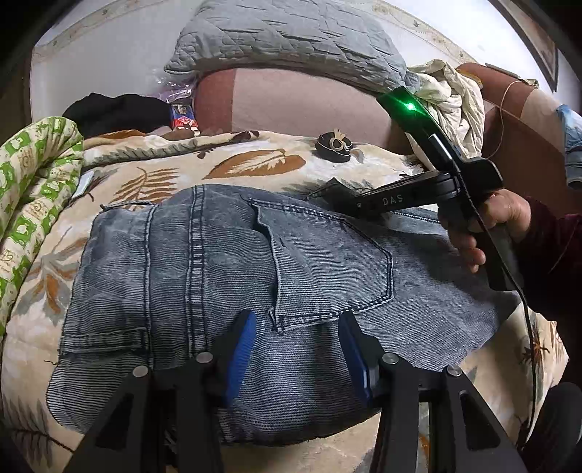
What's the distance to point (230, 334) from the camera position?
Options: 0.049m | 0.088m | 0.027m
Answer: 0.088m
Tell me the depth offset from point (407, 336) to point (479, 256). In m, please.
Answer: 0.021m.
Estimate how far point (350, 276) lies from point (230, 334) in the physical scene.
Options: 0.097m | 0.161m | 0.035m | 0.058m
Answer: 0.097m
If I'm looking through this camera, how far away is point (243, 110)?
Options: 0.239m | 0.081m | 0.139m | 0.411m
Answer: 0.411m
